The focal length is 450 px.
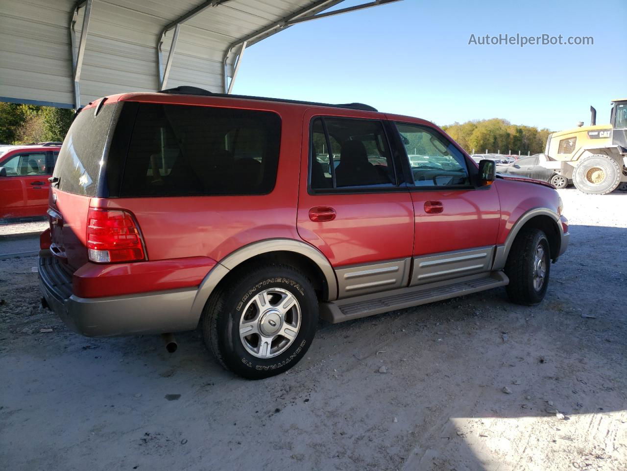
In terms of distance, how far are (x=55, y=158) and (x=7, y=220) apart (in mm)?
1576

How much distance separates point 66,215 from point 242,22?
1243 centimetres

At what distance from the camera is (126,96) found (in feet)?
9.09

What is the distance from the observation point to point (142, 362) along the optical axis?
3479 millimetres

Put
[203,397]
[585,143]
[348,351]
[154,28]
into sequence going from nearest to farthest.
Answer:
[203,397] → [348,351] → [154,28] → [585,143]

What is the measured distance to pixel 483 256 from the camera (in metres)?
4.33

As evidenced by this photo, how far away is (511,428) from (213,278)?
2056 mm

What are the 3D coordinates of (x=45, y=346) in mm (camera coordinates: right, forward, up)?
(-2208, 3689, -915)

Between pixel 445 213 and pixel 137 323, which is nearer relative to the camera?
pixel 137 323

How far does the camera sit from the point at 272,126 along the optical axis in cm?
321

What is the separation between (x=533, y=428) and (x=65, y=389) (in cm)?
304

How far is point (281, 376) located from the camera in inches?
130

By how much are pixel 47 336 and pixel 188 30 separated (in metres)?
12.8

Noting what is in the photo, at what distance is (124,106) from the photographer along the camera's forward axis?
273cm

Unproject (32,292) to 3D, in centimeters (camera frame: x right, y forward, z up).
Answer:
(-313, 498, -64)

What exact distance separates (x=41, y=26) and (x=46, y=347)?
37.2 feet

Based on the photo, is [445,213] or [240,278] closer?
[240,278]

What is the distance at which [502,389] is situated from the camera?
313cm

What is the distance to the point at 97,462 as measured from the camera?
235 cm

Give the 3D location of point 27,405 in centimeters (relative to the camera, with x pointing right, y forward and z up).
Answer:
(-182, 285, -108)

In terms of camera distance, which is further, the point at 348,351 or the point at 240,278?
the point at 348,351

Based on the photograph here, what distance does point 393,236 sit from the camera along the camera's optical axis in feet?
12.0

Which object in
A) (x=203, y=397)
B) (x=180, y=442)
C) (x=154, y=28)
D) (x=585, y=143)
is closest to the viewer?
(x=180, y=442)
